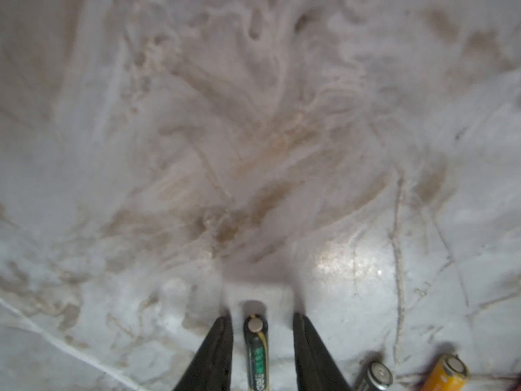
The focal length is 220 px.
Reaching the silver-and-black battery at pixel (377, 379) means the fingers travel 0.05 m to the right, 0.02 m down and 0.01 m back.
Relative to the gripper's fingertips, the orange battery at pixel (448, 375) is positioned 0.08 m to the right, 0.02 m down and 0.01 m back.
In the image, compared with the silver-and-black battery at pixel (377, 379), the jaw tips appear higher.
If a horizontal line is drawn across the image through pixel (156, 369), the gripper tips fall above it.
